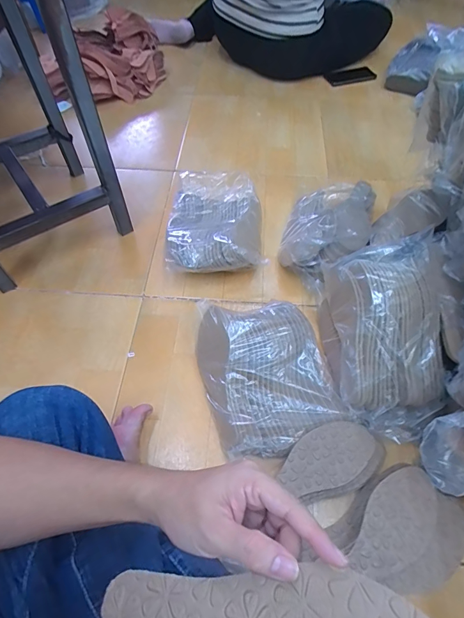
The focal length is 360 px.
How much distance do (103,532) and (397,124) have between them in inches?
48.07

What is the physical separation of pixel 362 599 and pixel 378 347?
0.366 m

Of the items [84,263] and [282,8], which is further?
[282,8]

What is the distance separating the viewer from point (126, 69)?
1085 mm

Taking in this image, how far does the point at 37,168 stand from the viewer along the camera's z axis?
97.2 cm

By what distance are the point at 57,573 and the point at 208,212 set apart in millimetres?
656

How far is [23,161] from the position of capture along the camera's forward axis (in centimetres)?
94.0

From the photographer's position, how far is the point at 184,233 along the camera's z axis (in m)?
0.715

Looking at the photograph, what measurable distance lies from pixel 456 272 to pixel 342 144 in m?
0.616

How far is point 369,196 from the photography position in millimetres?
790

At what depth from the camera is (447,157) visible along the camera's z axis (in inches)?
21.33

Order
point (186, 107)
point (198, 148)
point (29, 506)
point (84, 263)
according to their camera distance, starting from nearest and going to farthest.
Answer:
1. point (29, 506)
2. point (84, 263)
3. point (198, 148)
4. point (186, 107)

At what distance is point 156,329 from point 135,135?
62.6 cm

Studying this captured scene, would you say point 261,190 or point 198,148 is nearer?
point 261,190

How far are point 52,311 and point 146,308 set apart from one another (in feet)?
0.578

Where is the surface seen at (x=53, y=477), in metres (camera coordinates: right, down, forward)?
(-0.141, 0.132, 0.283)

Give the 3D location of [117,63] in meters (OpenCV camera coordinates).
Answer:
(-0.344, -0.742, 1.085)

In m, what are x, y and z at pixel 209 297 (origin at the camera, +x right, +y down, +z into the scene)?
(-0.045, -0.024, 0.721)

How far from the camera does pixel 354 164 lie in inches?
38.41

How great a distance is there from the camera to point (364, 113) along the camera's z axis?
1.096m

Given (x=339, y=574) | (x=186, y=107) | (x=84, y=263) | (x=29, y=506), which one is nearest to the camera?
(x=339, y=574)

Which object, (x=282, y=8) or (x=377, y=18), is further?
(x=377, y=18)

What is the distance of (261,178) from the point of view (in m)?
0.916
